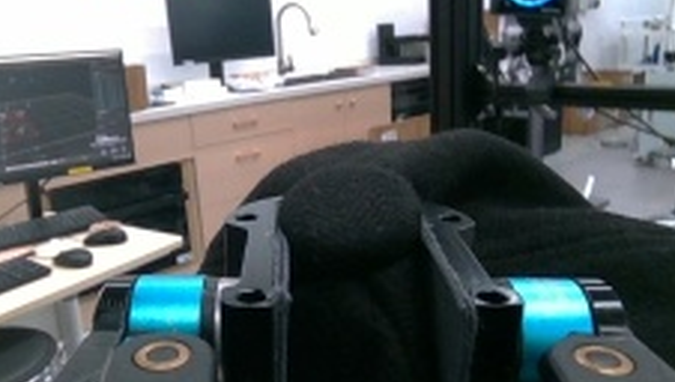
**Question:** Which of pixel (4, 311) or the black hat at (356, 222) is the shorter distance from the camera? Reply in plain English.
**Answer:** The black hat at (356, 222) sits closer.

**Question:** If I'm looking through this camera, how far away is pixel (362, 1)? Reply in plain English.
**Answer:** Somewhere near 13.1 feet.

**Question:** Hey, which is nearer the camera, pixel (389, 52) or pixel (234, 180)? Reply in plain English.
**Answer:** Pixel (234, 180), it seems.

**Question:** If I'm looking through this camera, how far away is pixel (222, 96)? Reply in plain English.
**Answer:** Looks like 9.9 feet.

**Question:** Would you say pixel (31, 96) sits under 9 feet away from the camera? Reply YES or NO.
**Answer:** YES

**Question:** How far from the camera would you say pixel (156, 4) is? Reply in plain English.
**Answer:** It's about 10.5 feet away.

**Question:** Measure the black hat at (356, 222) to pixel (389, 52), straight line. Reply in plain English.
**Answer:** Roughly 13.1 feet in a straight line.

